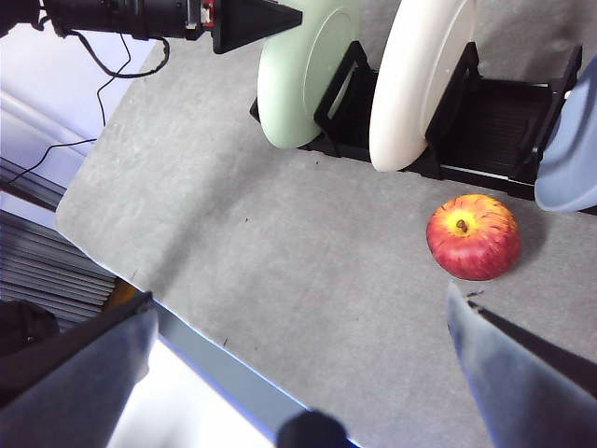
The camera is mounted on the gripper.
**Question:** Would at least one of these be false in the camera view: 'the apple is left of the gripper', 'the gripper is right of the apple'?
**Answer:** yes

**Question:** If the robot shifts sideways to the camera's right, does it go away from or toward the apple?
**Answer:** toward

